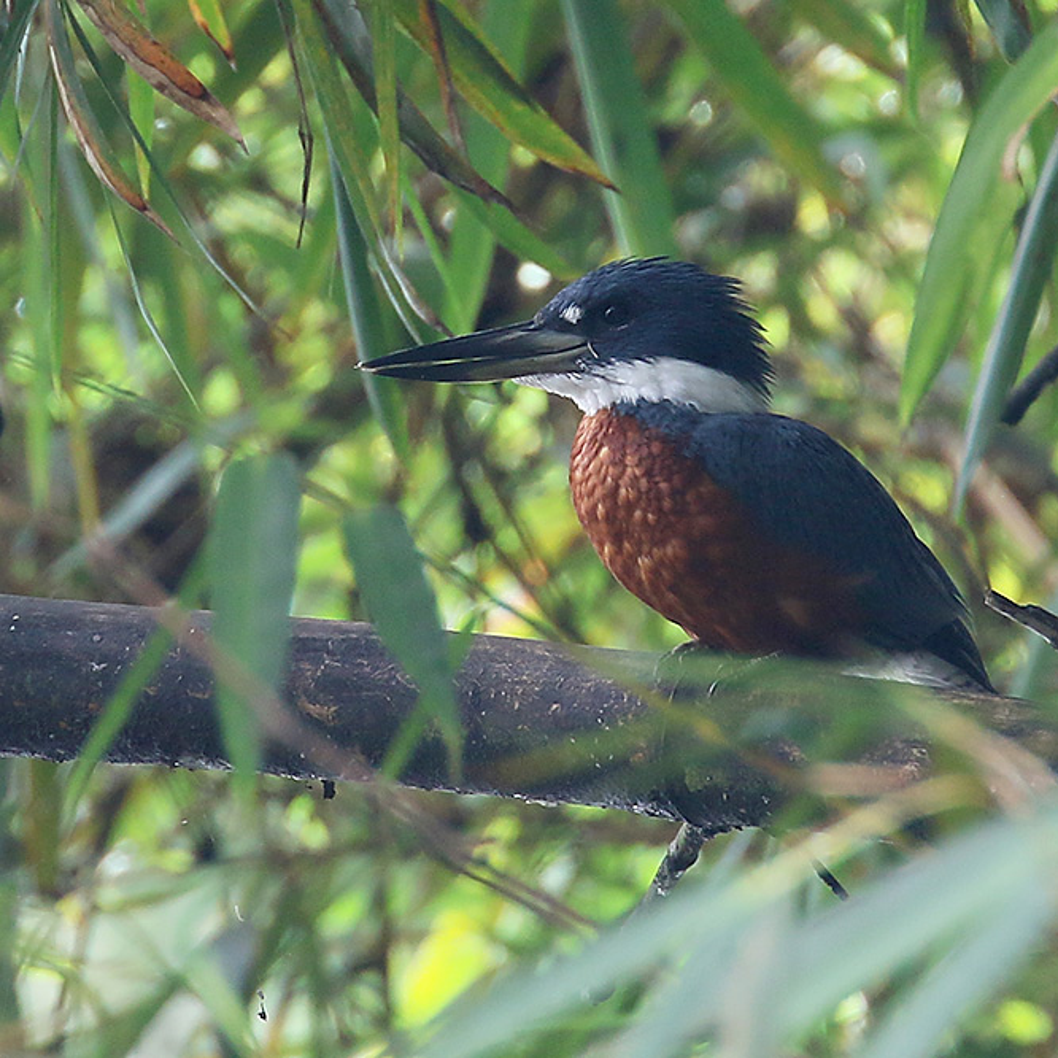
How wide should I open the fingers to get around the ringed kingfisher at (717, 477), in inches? ~4.2 inches
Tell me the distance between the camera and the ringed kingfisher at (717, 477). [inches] ~45.9 inches
